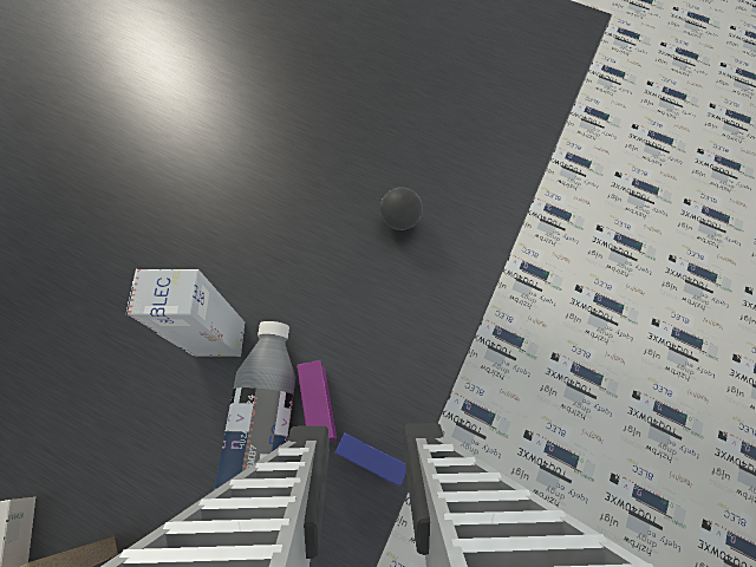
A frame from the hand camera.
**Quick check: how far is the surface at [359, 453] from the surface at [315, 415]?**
about 0.065 m

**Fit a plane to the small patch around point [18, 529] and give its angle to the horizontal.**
about 90°

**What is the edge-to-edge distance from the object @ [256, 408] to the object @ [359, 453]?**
about 0.050 m

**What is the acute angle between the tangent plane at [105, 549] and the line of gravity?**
about 1°

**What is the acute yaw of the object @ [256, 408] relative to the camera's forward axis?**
about 0°

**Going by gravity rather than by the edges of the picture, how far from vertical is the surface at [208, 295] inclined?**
about 0°

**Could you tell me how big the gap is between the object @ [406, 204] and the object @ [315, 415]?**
about 0.178 m

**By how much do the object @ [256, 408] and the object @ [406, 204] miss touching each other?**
about 0.163 m

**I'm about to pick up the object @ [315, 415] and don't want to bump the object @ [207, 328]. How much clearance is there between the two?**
about 0.071 m

